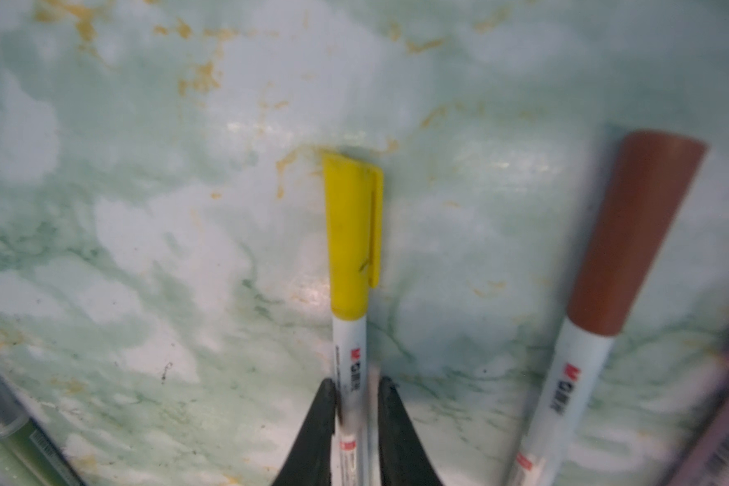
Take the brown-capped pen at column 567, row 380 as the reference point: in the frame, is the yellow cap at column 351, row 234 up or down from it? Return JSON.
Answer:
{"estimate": "up"}
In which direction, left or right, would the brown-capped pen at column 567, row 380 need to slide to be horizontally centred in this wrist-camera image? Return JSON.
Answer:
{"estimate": "left"}
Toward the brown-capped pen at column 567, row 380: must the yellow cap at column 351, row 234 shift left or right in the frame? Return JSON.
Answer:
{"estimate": "right"}
